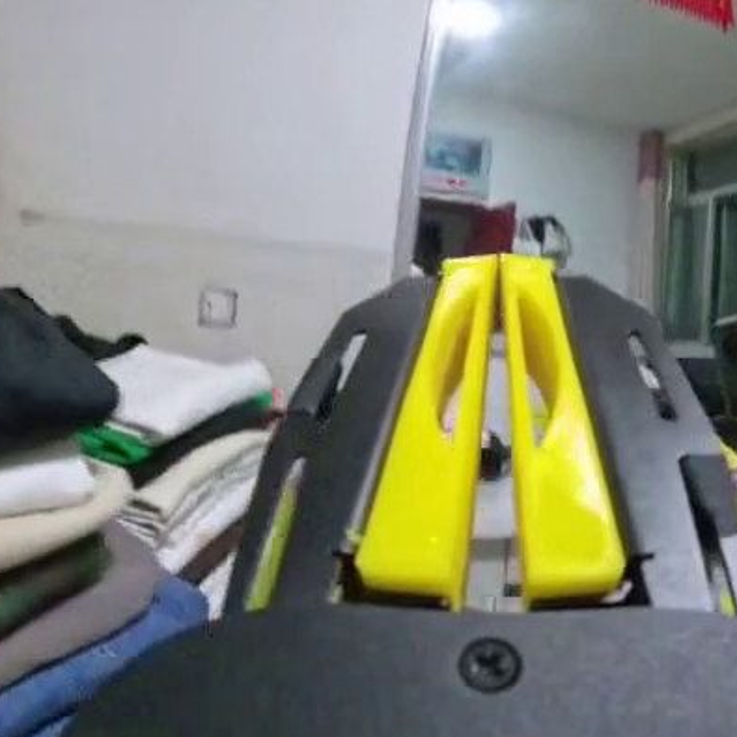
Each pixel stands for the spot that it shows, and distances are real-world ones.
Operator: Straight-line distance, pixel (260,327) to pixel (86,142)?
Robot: ~0.71 metres
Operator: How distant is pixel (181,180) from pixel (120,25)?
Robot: ~0.50 metres
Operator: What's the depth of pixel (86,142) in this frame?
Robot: ~1.30 metres
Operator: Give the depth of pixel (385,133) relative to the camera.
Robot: ~1.36 metres
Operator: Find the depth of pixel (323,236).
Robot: ~1.41 metres
